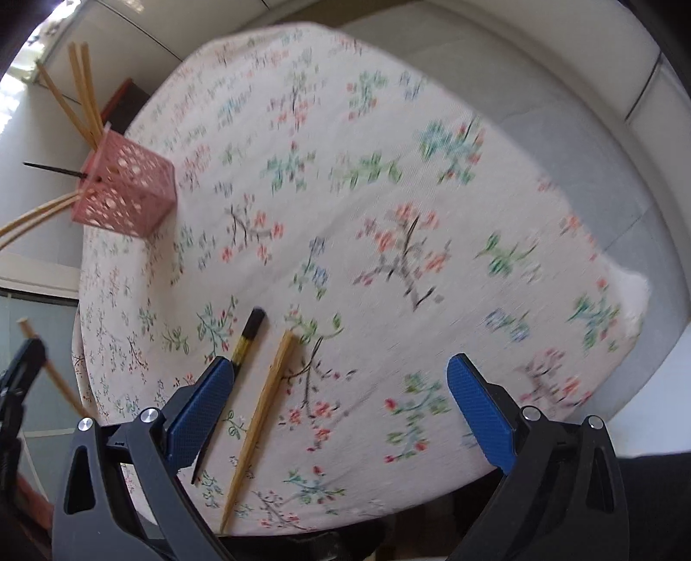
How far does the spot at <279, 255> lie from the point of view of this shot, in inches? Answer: approx. 6.5in
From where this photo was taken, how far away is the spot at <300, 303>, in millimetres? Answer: approx. 156mm
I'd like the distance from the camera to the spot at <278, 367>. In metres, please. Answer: approx. 0.148m
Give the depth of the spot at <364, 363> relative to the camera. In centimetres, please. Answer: approx. 13.8cm
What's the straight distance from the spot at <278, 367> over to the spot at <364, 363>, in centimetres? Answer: approx. 5.0cm
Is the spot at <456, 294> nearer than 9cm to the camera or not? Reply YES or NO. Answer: NO
